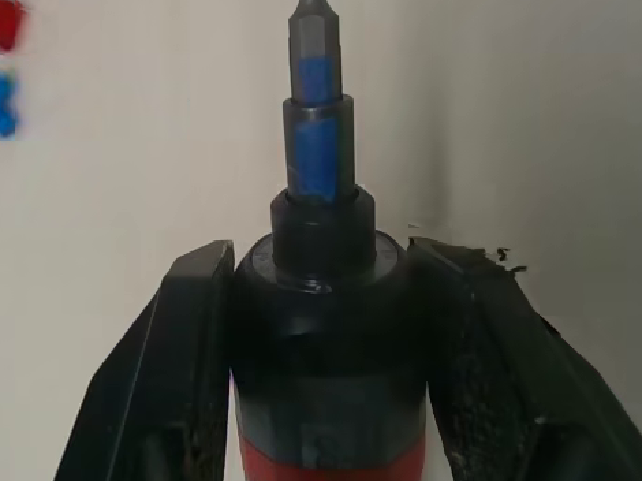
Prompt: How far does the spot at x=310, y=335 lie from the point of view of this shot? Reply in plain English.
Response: Depth: 8 cm.

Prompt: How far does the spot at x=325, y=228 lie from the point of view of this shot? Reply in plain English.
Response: I'd say 8 cm.

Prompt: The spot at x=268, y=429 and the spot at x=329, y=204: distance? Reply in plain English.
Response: approx 4 cm

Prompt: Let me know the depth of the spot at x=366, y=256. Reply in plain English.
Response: Close to 8 cm.

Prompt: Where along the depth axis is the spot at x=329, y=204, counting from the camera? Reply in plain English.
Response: The depth is 8 cm.

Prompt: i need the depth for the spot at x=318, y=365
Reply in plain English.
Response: 8 cm, roughly.

